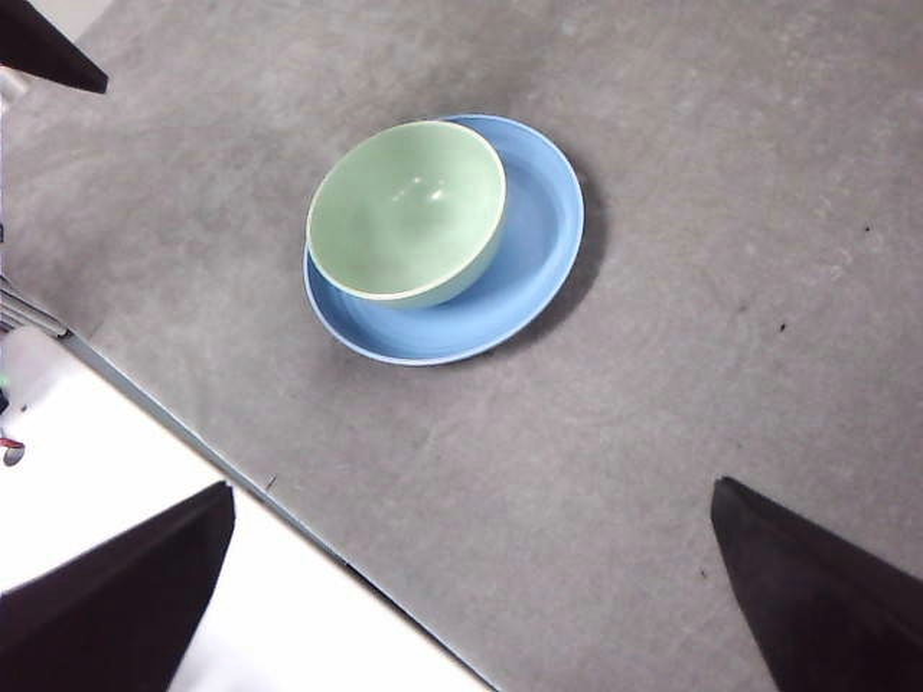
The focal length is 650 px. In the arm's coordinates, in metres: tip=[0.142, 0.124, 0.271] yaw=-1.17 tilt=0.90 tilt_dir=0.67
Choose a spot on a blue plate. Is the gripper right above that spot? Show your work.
Blue plate: pixel (542, 227)
Going straight down, the gripper lands at: (625, 623)
Error right in the picture ~ -0.027 m
Error up in the picture ~ 0.247 m
Picture right, in the arm's axes = (cos(yaw), sin(yaw)) = (cos(-1.17), sin(-1.17)) = (0.390, -0.921)
Picture up, in the arm's axes = (-sin(yaw), cos(yaw)) = (0.921, 0.390)
Move = error right * picture right + error up * picture up = -0.027 * (0.390, -0.921) + 0.247 * (0.921, 0.390) = (0.217, 0.121) m
Goal = tip + move = (0.142, 0.124) + (0.217, 0.121) = (0.359, 0.245) m
Length of the move = sqrt(0.217**2 + 0.121**2) = 0.248 m
Lined up (within 0.02 m)? 0.248 >= 0.02, so no
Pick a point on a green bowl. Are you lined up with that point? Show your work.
Green bowl: pixel (405, 216)
Going straight down, the gripper lands at: (625, 623)
Error right in the picture ~ -0.130 m
Error up in the picture ~ 0.280 m
Picture right, in the arm's axes = (cos(yaw), sin(yaw)) = (cos(-1.17), sin(-1.17)) = (0.390, -0.921)
Picture up, in the arm's axes = (-sin(yaw), cos(yaw)) = (0.921, 0.390)
Move = error right * picture right + error up * picture up = -0.130 * (0.390, -0.921) + 0.280 * (0.921, 0.390) = (0.207, 0.229) m
Goal = tip + move = (0.142, 0.124) + (0.207, 0.229) = (0.349, 0.353) m
Length of the move = sqrt(0.207**2 + 0.229**2) = 0.309 m
Lined up (within 0.02 m)? 0.309 >= 0.02, so no
